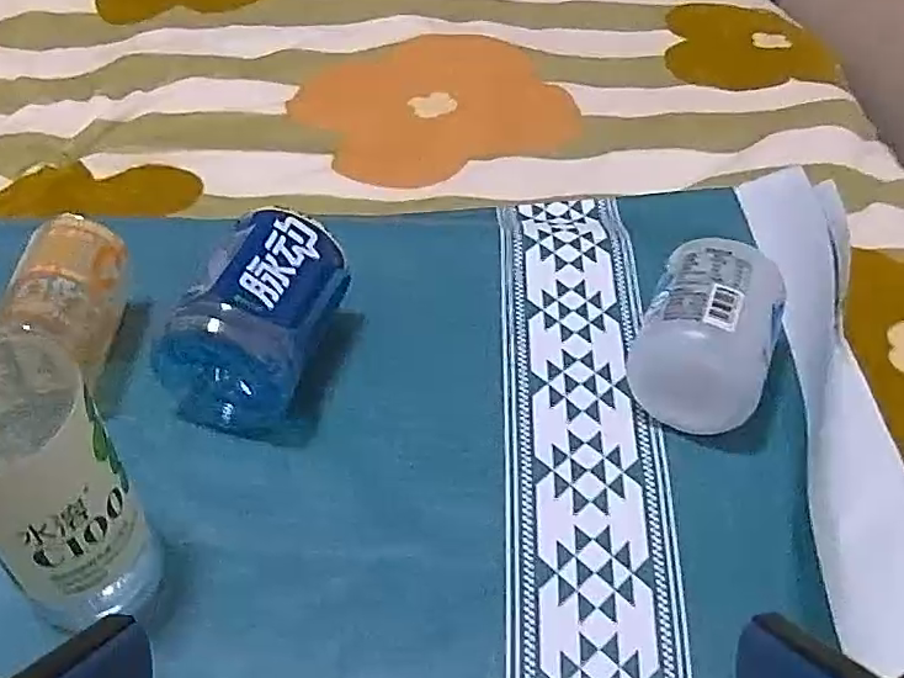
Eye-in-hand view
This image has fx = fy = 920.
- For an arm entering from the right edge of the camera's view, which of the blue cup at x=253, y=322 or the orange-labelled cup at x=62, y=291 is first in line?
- the blue cup
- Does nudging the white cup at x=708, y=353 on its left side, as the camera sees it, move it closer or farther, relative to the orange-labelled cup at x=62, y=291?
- farther
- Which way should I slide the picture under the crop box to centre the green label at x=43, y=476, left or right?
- right
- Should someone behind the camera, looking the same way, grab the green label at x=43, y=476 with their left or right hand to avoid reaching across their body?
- left
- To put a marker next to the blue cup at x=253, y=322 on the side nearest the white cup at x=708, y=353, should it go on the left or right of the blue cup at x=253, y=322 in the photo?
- right
